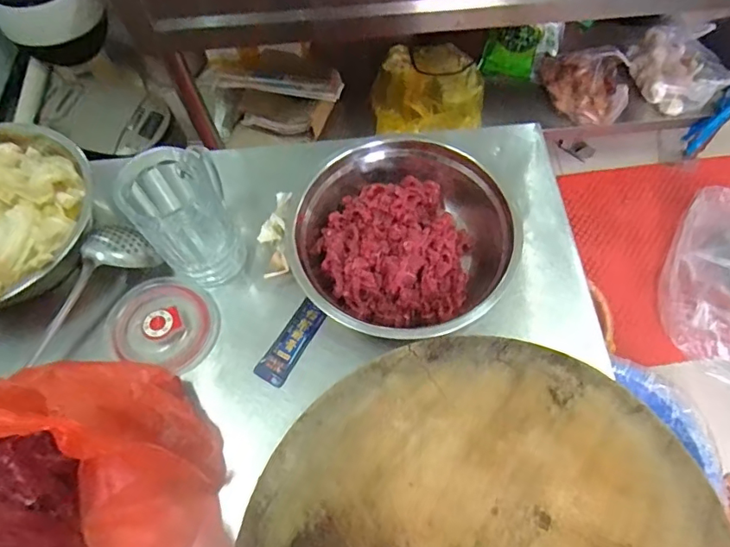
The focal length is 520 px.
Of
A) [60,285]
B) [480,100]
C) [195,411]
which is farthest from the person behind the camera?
[480,100]

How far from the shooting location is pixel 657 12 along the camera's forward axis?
58.73 inches

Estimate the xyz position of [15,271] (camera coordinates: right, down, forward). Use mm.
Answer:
(-317, -2, 501)

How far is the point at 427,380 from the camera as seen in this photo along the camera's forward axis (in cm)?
44.8

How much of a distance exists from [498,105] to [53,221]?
4.361 feet

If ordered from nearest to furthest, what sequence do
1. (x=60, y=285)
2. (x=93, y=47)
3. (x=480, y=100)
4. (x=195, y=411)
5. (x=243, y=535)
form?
(x=243, y=535)
(x=195, y=411)
(x=60, y=285)
(x=480, y=100)
(x=93, y=47)

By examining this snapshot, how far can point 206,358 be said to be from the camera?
524 millimetres

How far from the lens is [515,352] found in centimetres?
44.9

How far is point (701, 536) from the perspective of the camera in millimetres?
380

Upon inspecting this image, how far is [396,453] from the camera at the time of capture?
430 millimetres

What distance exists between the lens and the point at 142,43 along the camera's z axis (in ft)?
3.54

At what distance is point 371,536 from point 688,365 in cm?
116.3

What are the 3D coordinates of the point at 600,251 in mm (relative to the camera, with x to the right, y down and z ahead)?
(665, -62, 1407)

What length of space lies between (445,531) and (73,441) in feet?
0.91

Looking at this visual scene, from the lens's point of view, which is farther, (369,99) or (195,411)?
(369,99)

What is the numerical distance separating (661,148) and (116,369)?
1.62 m

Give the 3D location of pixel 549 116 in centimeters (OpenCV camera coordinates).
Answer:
(53.5, -45.4, 145.5)

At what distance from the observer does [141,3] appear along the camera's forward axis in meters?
0.97

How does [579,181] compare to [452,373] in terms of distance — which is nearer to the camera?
[452,373]

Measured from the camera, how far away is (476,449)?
42.5cm

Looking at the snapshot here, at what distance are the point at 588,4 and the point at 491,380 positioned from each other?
1518 millimetres

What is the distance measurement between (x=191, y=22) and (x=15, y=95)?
808 mm
